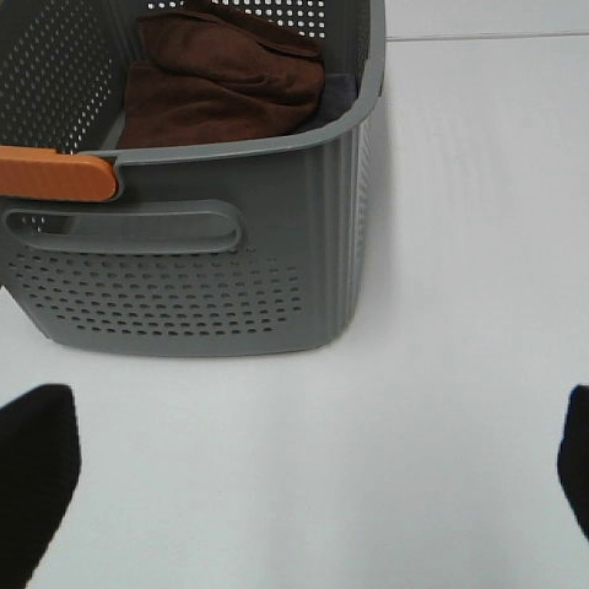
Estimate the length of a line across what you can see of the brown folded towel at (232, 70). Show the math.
Actual span ≈ 20.1 cm
Edge pixels: (127, 75), (323, 67)
Span in pixels = √((323 - 127)² + (75 - 67)²) = 196 px
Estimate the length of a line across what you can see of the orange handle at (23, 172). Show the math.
Actual span ≈ 2.3 cm
Edge pixels: (22, 197), (26, 148)
Span in pixels = √((26 - 22)² + (197 - 148)²) = 49 px
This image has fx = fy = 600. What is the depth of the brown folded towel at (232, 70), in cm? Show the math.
Distance from the camera = focal length × actual span / span in pixels = 600 × 20.1 / 196 = 61.5 cm
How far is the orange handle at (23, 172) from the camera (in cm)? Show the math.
Distance from the camera = focal length × actual span / span in pixels = 600 × 2.3 / 49 = 28.2 cm
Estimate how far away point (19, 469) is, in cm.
9.8
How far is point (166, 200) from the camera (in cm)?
29.1
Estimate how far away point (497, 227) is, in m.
0.482
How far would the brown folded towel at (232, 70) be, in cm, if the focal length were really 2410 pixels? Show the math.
Distance from the camera = focal length × actual span / span in pixels = 2410 × 20.1 / 196 = 247.1 cm
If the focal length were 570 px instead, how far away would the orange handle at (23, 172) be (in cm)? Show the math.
Distance from the camera = focal length × actual span / span in pixels = 570 × 2.3 / 49 = 26.8 cm
